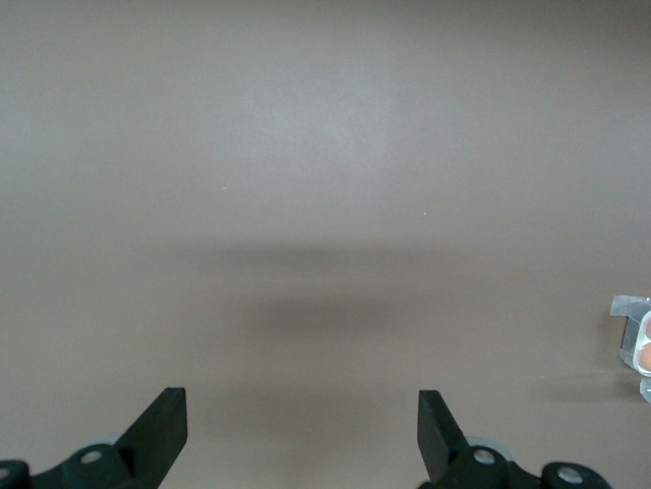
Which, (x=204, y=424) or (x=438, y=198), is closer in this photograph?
(x=438, y=198)

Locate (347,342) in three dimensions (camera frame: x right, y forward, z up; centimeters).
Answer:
(2.7, 57.1, -13.6)

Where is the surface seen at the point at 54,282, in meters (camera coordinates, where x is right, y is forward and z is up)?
(-0.385, 0.548, -0.047)

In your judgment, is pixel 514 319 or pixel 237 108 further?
pixel 514 319

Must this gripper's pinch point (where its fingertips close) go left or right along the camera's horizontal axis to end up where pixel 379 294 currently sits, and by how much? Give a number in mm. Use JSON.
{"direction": "right", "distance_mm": 83}

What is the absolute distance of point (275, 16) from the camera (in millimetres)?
488

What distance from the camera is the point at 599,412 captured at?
599mm

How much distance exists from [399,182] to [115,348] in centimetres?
46.8

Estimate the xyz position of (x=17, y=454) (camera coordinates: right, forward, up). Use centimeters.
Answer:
(-47.2, 59.5, -31.2)

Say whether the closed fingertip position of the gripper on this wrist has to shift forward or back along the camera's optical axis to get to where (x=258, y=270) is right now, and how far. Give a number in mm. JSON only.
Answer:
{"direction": "forward", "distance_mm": 385}

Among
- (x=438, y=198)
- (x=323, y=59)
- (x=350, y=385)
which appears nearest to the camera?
(x=323, y=59)

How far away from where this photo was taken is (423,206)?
536 mm

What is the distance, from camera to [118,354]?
1.869 feet

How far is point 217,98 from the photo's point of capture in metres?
0.506

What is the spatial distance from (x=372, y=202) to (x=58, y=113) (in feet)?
1.397

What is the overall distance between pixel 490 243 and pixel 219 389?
1.460 feet

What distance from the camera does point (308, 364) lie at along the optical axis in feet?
1.892

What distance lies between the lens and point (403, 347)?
1.883 ft

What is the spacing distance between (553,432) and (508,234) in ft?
1.064

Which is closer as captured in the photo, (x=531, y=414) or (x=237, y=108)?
(x=237, y=108)

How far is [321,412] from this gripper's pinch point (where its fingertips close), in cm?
46.5

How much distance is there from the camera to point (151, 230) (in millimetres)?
537

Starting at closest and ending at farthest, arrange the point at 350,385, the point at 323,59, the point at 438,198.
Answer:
the point at 323,59 < the point at 438,198 < the point at 350,385

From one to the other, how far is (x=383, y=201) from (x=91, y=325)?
451mm

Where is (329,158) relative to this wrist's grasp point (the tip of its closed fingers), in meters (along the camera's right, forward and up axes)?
(0.011, 0.358, 0.182)

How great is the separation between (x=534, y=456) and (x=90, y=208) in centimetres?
75.3

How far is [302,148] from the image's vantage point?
0.519 m
